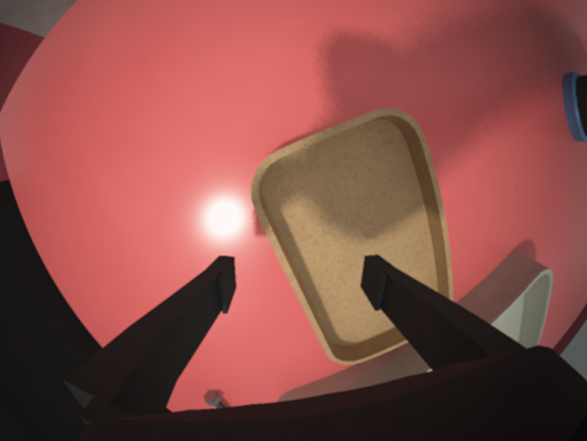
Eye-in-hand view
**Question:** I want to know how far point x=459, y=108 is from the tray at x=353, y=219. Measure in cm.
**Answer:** Around 11.5 cm, point to point.

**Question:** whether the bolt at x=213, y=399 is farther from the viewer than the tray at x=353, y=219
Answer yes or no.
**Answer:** Yes

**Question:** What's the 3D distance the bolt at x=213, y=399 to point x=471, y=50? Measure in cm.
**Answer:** About 38.8 cm.

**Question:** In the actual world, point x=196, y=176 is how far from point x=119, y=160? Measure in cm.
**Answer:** The distance is about 6.3 cm.

